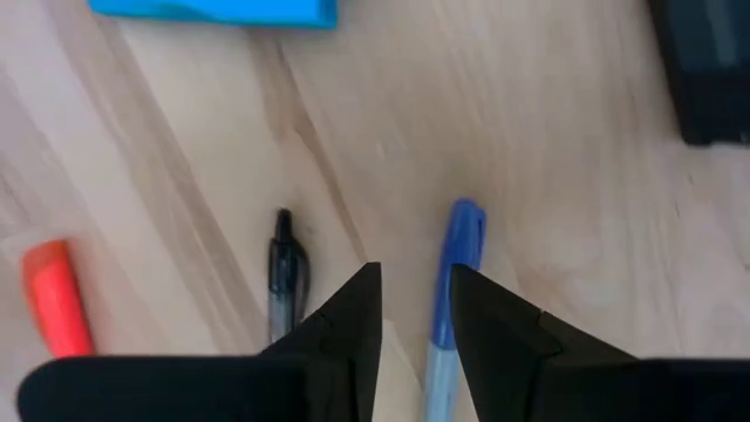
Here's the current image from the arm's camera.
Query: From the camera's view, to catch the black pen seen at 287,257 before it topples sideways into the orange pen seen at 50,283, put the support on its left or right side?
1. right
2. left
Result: 2
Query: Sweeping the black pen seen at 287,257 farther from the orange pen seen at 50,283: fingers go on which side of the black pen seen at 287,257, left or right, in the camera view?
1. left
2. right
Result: 1
